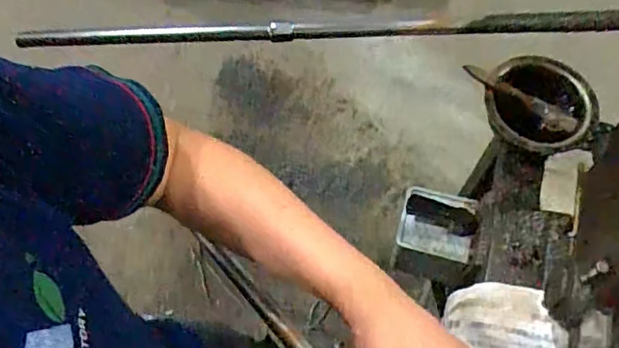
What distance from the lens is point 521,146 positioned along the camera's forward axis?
0.70 m

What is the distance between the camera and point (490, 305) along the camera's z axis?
0.61m

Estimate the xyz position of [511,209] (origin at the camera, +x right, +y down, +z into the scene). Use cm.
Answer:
(25.4, 4.5, 68.7)

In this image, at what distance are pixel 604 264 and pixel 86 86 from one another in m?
0.43

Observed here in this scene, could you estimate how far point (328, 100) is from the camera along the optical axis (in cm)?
176.7

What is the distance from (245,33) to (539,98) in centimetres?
38.6

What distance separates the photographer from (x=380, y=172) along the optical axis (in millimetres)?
1554

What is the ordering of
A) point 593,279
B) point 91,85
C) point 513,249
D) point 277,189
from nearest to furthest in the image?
point 91,85 < point 277,189 < point 593,279 < point 513,249

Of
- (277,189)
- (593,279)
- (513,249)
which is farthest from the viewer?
(513,249)

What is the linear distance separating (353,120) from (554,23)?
1222 millimetres

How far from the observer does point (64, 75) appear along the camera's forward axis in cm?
33.7

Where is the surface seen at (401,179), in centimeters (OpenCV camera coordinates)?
(25.9, 1.4, 154.0)

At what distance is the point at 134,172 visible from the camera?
35.6 centimetres

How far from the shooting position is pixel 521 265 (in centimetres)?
64.5

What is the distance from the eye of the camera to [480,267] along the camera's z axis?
673 millimetres

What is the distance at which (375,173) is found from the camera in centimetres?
155.8

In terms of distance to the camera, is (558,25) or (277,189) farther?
(558,25)

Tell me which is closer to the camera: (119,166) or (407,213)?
(119,166)

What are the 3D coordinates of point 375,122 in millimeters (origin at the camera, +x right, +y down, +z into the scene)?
(209, -163, 1734)

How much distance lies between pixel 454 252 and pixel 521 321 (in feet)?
0.48

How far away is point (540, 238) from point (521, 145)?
0.12 meters

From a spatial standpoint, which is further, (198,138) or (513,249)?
(513,249)

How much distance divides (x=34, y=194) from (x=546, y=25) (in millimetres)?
478
